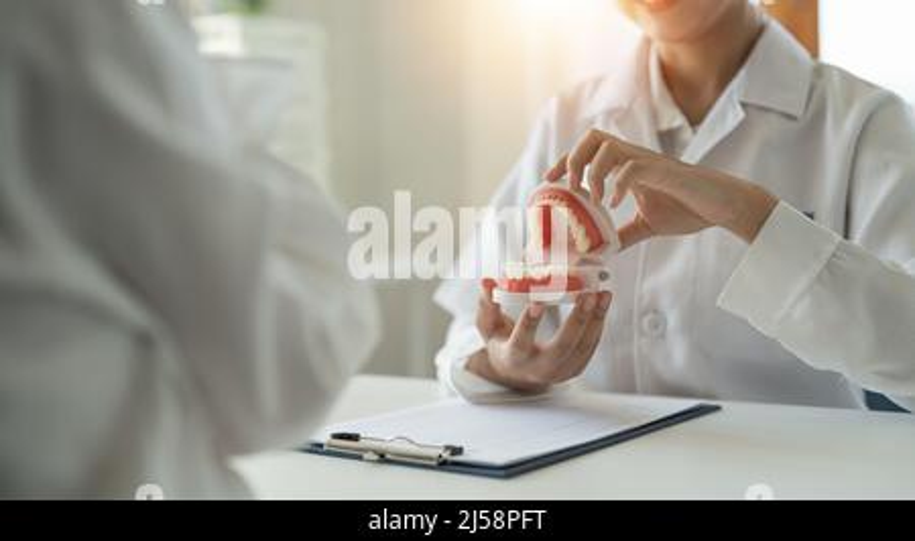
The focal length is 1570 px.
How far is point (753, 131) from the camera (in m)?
1.352
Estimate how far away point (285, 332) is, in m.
0.787
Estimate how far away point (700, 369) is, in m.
1.347
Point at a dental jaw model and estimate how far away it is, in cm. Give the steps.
Position in the image: (560, 251)
Edges: (525, 302), (592, 204)
Size in the image = sqrt((592 - 525)^2 + (302 - 204)^2) = 119 px
True size ≈ 8.8 cm
Depth = focal length * true size / size in the image = 1570 * 8.8 / 119 = 116.1 cm
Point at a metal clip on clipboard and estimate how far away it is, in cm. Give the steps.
Position in the image: (391, 450)
Edges: (324, 444), (460, 454)
Size in the image = sqrt((460 - 324)^2 + (454 - 444)^2) = 136 px
True size ≈ 9.3 cm
Depth = focal length * true size / size in the image = 1570 * 9.3 / 136 = 107.4 cm
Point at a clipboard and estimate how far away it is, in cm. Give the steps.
Position in the image: (474, 468)
Edges: (308, 452), (718, 407)
Size in the image = sqrt((718 - 308)^2 + (452 - 407)^2) = 412 px
True size ≈ 28.0 cm
Depth = focal length * true size / size in the image = 1570 * 28.0 / 412 = 106.7 cm
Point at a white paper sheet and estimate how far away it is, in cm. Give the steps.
Position in the image: (511, 426)
Edges: (316, 438), (682, 409)
Size in the image = sqrt((682 - 316)^2 + (438 - 409)^2) = 367 px
True size ≈ 27.1 cm
Depth = focal length * true size / size in the image = 1570 * 27.1 / 367 = 115.9 cm
